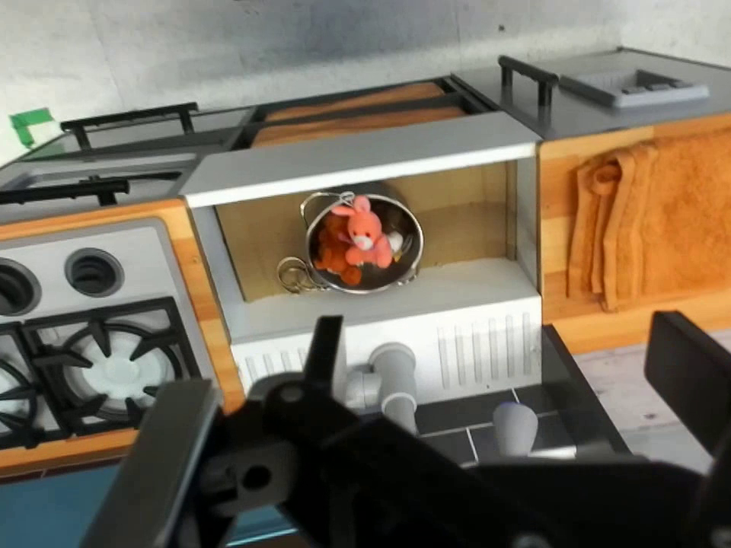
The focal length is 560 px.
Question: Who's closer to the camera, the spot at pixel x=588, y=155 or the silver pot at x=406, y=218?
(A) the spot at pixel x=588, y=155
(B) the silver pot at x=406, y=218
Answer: (A) the spot at pixel x=588, y=155

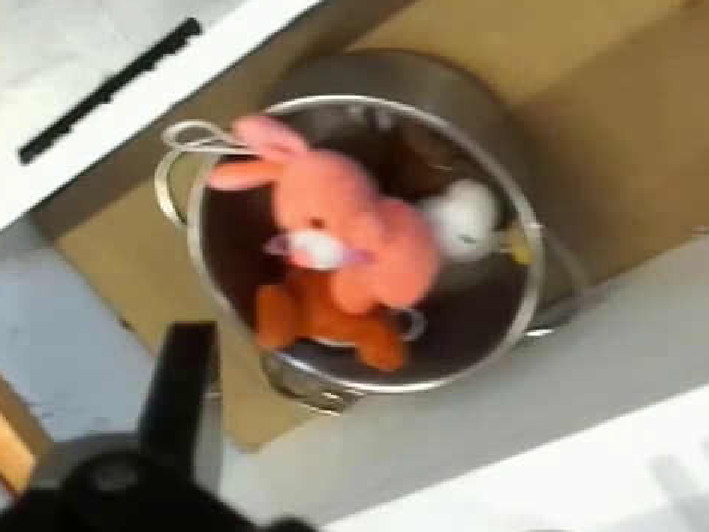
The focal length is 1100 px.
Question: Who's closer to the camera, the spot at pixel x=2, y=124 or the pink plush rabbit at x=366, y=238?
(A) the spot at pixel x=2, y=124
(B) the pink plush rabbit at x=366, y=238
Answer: (B) the pink plush rabbit at x=366, y=238

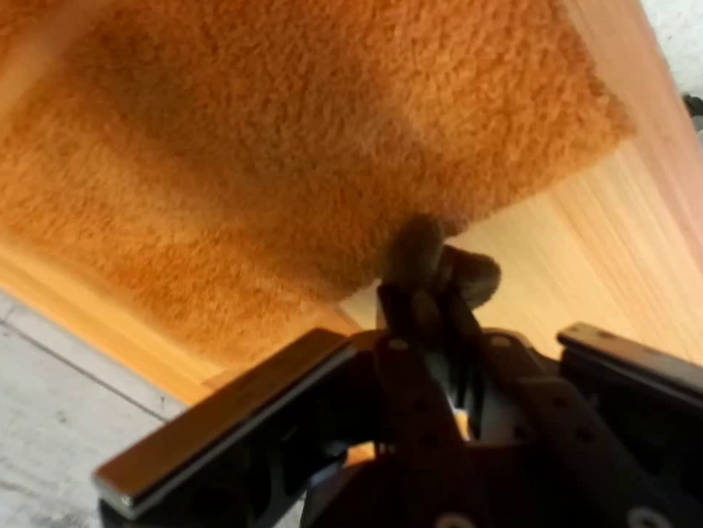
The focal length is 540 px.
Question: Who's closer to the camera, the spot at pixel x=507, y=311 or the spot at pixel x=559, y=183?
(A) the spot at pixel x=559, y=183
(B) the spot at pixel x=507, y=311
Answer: (A) the spot at pixel x=559, y=183

